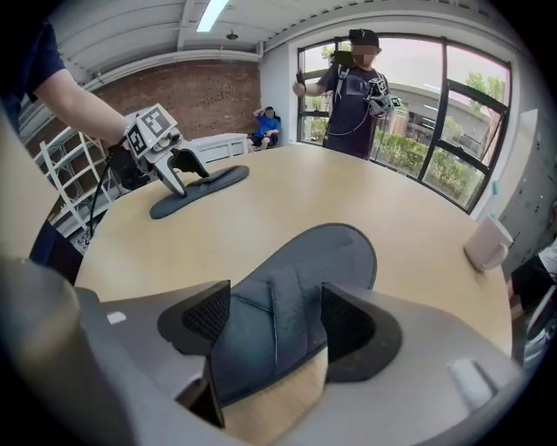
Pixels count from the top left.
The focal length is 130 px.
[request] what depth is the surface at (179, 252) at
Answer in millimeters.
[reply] 150 millimeters.
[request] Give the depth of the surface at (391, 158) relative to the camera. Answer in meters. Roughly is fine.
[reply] 1.52 meters.
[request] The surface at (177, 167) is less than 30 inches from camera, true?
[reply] Yes.
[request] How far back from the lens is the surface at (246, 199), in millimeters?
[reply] 250 millimeters.
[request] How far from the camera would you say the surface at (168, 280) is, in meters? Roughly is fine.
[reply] 0.12 meters.
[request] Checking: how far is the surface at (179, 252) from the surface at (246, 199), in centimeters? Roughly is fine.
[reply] 15 centimeters.
